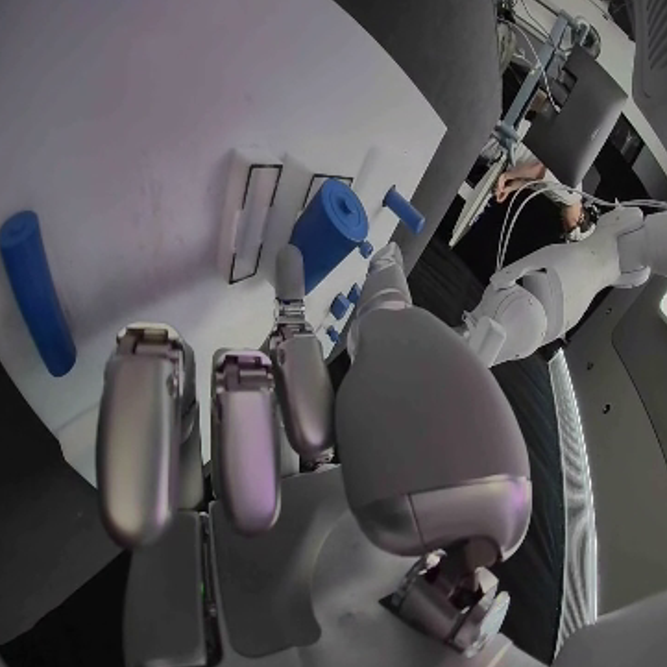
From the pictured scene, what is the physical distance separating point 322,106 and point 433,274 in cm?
216.4

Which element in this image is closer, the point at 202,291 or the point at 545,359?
the point at 202,291

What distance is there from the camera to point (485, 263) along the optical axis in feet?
7.056

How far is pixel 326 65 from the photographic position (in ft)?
0.304

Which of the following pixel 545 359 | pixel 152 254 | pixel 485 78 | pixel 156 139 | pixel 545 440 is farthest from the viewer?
pixel 545 359

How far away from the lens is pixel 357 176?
174 millimetres

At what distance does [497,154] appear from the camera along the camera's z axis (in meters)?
1.236

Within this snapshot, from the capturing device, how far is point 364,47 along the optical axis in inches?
3.89

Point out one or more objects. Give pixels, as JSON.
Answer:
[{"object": "loose blue peg", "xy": [36, 291]}]

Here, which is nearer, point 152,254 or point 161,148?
point 161,148

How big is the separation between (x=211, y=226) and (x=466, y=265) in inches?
103.93

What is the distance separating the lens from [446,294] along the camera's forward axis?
197.8 cm

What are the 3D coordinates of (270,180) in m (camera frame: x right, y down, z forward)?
(-0.029, -0.056, 0.102)

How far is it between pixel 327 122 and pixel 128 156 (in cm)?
10.2

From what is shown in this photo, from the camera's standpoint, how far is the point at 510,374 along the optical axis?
1735mm

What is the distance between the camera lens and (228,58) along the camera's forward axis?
6.2 cm

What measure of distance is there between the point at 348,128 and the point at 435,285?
2.052 m

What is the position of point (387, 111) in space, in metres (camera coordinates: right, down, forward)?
(0.039, -0.128, 0.150)
